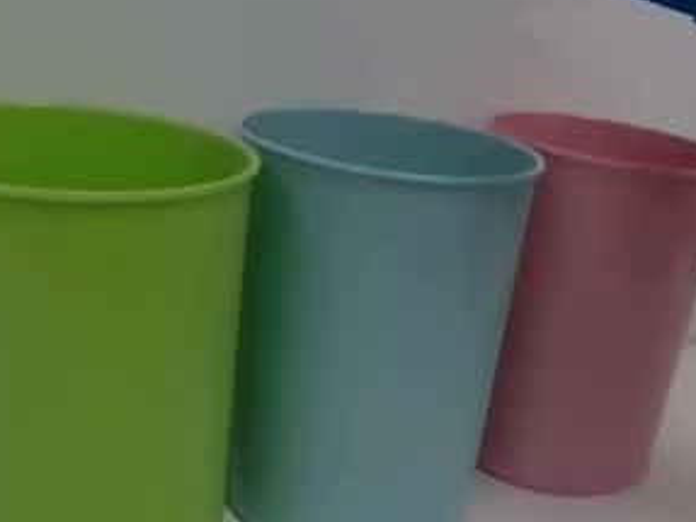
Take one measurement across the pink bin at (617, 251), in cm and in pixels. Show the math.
Physical span ≈ 25.1 cm
Edge pixels: (599, 493), (615, 122)
Apparent span = √((615 - 599)² + (493 - 122)²) = 371 px
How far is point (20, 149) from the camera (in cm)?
45.7
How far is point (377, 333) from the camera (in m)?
0.459
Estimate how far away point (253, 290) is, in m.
0.472
